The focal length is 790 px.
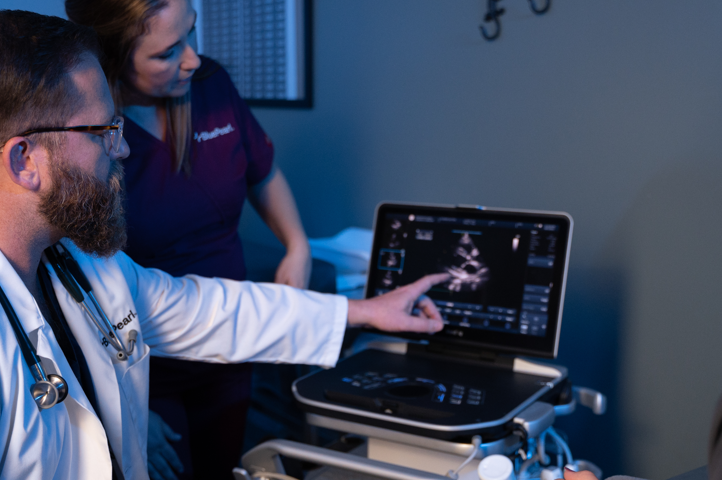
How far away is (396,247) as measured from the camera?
1.76 m

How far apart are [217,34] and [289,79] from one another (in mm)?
526

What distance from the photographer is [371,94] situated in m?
2.69

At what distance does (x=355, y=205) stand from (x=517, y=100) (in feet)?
2.62

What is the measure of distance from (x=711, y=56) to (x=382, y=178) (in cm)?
116

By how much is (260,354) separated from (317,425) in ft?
0.67

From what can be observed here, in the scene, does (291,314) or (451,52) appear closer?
(291,314)

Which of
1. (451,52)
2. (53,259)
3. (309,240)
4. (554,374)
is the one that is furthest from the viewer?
(309,240)

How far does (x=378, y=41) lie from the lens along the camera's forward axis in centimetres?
263

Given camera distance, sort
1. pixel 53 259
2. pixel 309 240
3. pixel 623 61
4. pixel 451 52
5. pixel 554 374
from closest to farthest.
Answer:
pixel 53 259 < pixel 554 374 < pixel 623 61 < pixel 451 52 < pixel 309 240

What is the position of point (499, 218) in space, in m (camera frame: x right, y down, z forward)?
(0.29, -0.05, 1.66)

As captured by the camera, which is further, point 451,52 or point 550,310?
point 451,52

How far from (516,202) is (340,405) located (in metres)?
1.06

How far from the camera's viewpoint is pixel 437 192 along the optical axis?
2.51 metres

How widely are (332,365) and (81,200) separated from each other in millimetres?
683

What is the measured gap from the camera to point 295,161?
10.0 feet

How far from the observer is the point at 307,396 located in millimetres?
1487

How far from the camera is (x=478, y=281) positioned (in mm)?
1661

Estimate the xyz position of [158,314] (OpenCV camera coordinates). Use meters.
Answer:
(-0.39, 0.15, 1.52)

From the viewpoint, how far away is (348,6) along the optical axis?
8.93 feet

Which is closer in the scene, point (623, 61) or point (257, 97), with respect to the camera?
point (623, 61)

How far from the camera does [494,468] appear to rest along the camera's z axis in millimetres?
1235

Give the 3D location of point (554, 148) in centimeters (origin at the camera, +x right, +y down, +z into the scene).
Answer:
(53, -25, 217)
